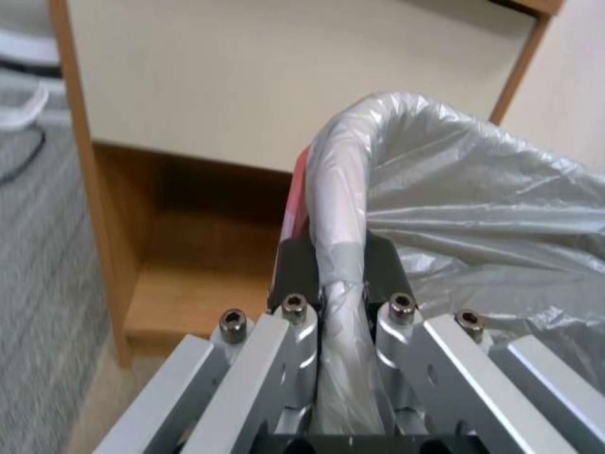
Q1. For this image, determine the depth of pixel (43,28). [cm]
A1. It's about 72.7 cm away.

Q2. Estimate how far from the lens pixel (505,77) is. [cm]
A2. About 27.3 cm from the camera.

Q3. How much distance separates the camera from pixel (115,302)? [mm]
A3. Somewhere near 369 mm.

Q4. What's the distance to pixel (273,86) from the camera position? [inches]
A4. Around 10.2 in.

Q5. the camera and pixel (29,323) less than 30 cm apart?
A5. No.

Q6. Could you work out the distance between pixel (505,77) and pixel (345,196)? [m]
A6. Just about 0.255 m.

